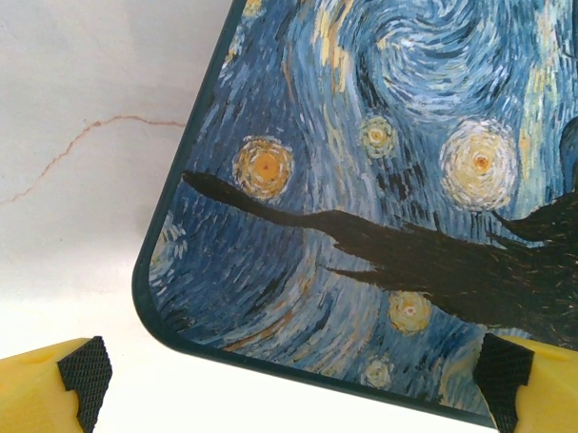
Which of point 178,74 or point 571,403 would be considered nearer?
point 571,403

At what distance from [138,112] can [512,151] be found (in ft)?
0.41

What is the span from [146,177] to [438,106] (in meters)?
0.10

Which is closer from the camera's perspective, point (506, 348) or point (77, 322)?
point (506, 348)

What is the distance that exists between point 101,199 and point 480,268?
127mm

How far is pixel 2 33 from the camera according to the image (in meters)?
0.13

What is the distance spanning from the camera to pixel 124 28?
140 mm

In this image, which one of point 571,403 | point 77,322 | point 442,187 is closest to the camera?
point 571,403

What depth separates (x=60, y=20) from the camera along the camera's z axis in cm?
13.4

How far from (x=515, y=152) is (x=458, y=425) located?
0.14m

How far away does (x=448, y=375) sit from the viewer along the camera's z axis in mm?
97

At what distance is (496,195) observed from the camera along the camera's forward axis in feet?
0.33

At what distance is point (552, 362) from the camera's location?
0.07m

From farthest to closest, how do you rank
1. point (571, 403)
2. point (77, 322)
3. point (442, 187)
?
point (77, 322) > point (442, 187) > point (571, 403)

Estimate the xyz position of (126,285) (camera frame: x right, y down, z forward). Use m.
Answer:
(-0.061, 0.026, 0.139)

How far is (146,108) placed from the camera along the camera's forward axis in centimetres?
14.2

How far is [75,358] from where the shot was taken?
81 mm

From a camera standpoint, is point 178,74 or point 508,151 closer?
point 508,151

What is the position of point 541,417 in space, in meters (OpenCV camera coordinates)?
(0.049, 0.039, 0.072)

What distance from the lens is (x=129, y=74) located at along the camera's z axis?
0.14 metres

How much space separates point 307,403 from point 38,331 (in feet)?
0.35

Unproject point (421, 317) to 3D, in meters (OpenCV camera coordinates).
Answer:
(0.034, 0.026, 0.097)
